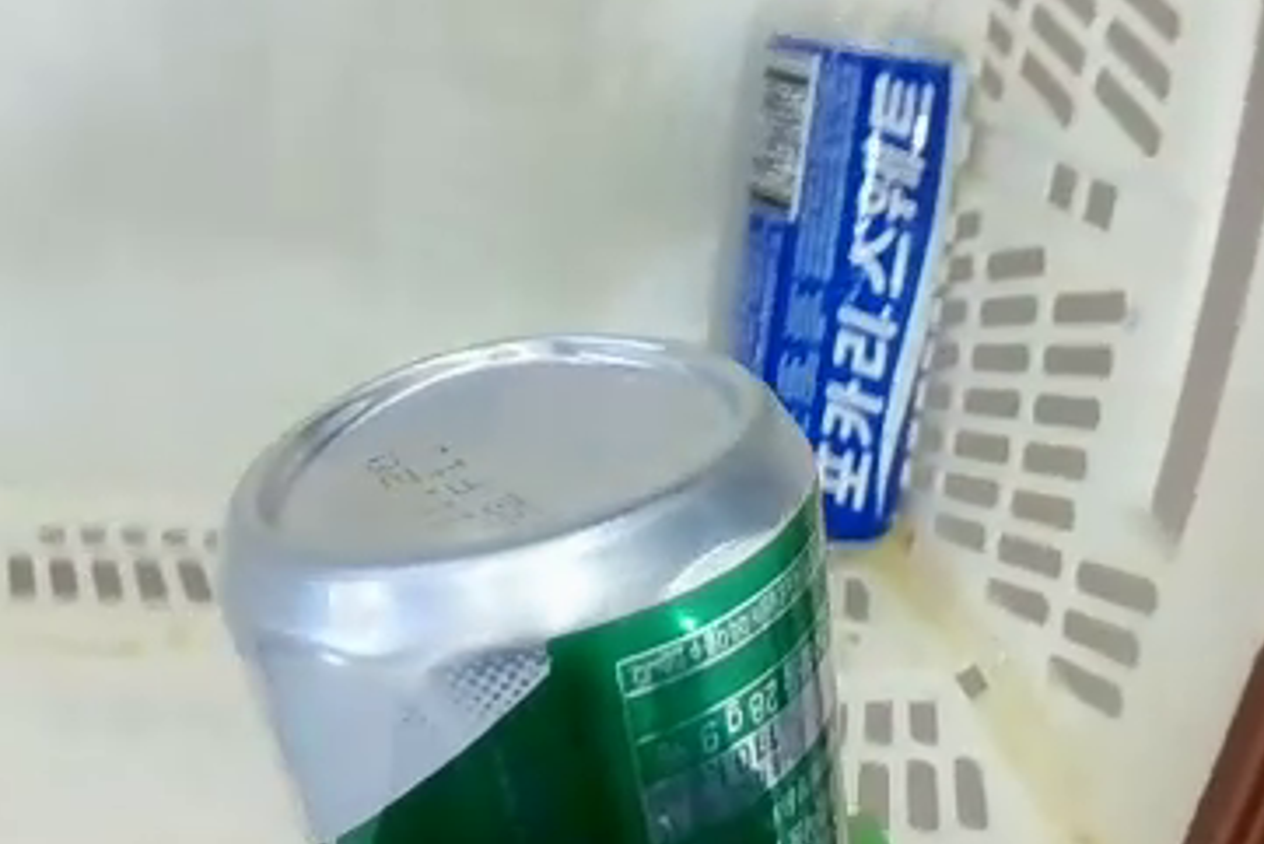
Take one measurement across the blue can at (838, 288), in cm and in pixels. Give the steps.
Real size ≈ 5.2 cm
Endpoints: (737, 273), (931, 302)
Apparent size = √((931 - 737)² + (302 - 273)²) = 196 px
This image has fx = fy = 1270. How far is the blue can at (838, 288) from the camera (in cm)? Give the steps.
Distance = focal length · real size / apparent size = 1270 · 5.2 / 196 = 33.7 cm
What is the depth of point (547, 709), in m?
0.095
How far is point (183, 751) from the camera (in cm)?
25.7
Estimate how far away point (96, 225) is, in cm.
32.1
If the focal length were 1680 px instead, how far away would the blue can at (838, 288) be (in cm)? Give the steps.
Distance = focal length · real size / apparent size = 1680 · 5.2 / 196 = 44.6 cm
